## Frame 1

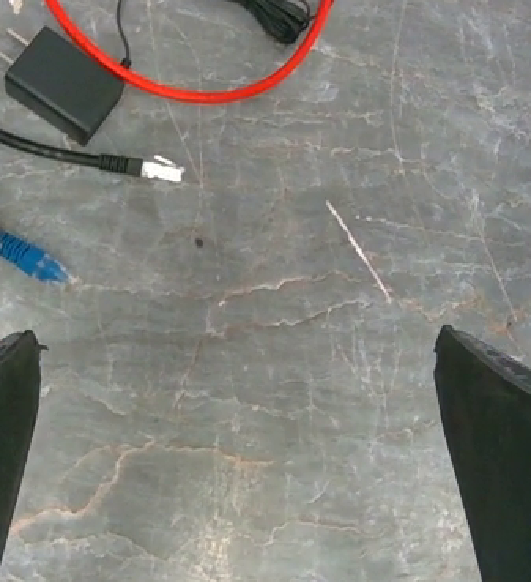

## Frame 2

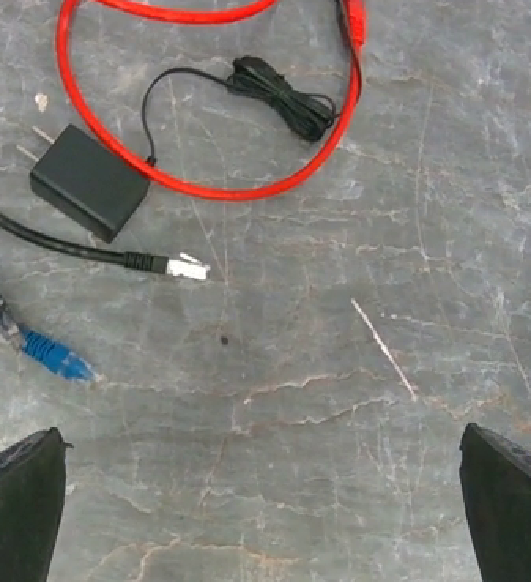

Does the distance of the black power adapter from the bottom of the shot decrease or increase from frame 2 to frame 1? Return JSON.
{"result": "increase"}
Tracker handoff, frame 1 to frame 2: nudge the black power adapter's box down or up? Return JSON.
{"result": "down"}
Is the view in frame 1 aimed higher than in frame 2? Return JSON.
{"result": "no"}
